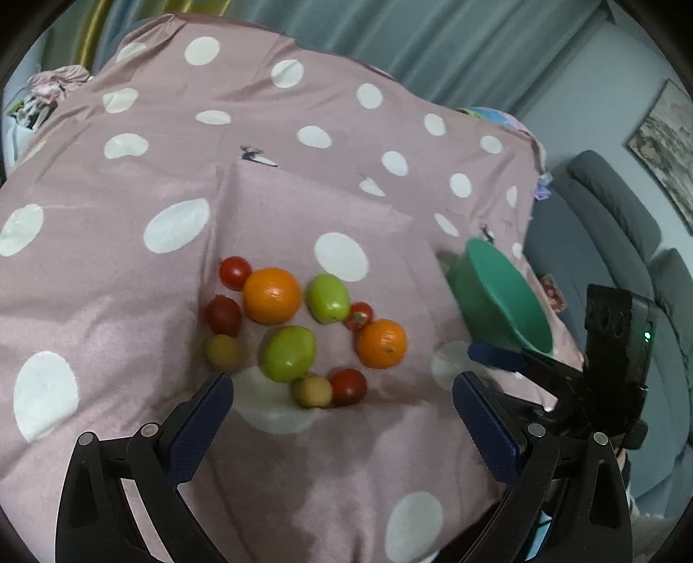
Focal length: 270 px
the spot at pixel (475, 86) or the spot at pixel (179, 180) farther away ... The spot at pixel (475, 86)
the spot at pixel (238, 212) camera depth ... 25 centimeters
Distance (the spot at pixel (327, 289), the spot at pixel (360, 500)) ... 17 centimeters
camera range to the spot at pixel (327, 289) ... 23 centimeters
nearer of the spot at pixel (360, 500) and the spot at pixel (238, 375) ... The spot at pixel (360, 500)
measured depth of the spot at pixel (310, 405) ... 17 centimeters
